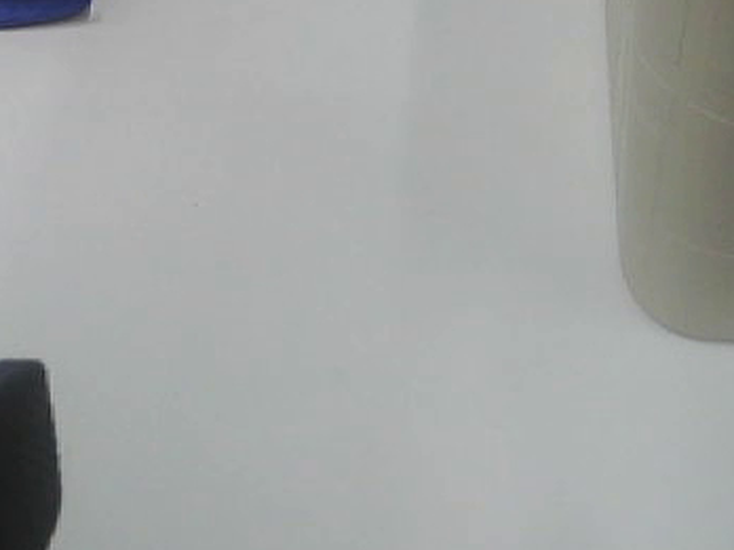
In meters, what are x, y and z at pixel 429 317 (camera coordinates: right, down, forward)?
(0.024, 0.016, 0.414)

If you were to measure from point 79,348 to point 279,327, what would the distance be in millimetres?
75

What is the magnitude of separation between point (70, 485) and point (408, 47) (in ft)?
0.792

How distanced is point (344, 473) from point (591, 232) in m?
0.139

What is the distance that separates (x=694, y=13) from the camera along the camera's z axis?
0.851 ft

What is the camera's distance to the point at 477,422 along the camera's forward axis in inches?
15.27

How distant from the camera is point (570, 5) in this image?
19.84 inches

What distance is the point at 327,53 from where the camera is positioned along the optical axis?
19.52 inches

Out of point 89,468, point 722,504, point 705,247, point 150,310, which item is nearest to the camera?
point 705,247

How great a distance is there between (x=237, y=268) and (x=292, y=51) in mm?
123

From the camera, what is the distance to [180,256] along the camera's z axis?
43.8cm

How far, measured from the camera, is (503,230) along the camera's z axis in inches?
17.05

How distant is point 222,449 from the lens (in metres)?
0.391

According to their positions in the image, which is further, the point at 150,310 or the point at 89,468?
the point at 150,310

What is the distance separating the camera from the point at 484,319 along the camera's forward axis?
1.349 ft

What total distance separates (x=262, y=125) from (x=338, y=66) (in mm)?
48

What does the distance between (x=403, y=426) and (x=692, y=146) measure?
15.2 cm

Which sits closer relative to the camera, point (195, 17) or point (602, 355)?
point (602, 355)

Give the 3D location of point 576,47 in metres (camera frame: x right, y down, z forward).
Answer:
(0.099, -0.108, 0.488)

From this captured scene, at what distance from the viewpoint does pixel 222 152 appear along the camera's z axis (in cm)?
46.7

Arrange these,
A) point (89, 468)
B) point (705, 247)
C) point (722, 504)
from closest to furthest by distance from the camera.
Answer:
point (705, 247), point (722, 504), point (89, 468)

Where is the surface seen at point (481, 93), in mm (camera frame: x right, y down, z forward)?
(52, -83, 476)

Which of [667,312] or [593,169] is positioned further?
[593,169]
